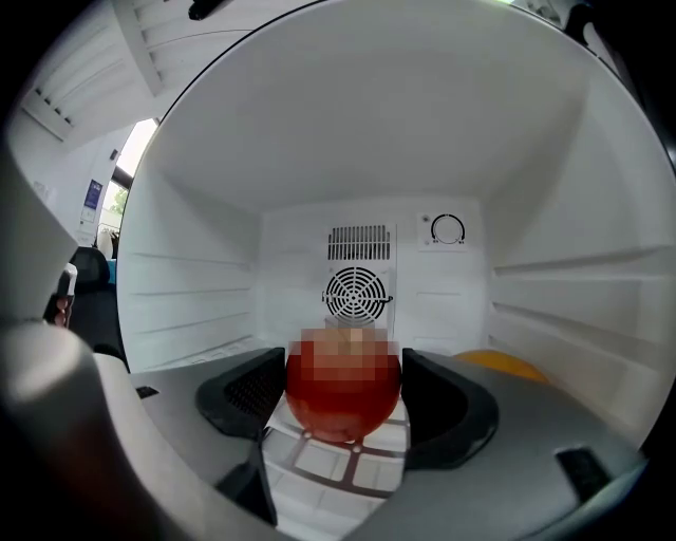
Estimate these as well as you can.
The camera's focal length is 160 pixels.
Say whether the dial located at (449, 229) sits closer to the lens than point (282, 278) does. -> Yep.
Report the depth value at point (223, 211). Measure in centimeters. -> ~19.2 centimeters.
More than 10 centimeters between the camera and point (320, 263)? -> Yep.
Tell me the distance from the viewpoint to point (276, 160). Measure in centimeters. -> ~13.5 centimeters.
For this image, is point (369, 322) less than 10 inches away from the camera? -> Yep.
